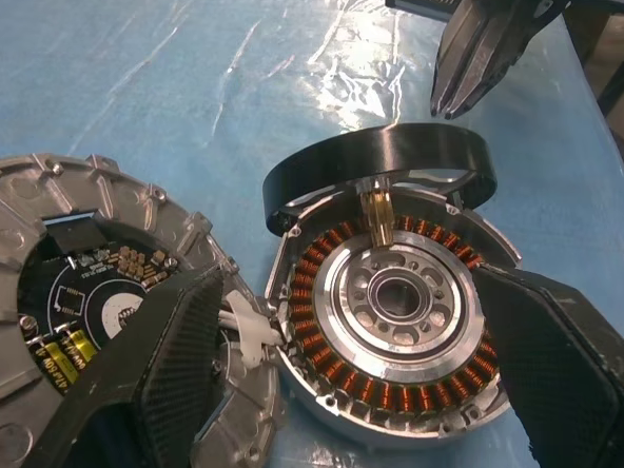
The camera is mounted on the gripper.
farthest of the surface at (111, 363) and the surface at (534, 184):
The surface at (534, 184).
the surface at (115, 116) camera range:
25.0 cm.
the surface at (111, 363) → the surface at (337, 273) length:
9.7 cm.
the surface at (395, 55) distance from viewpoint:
28.9 cm.
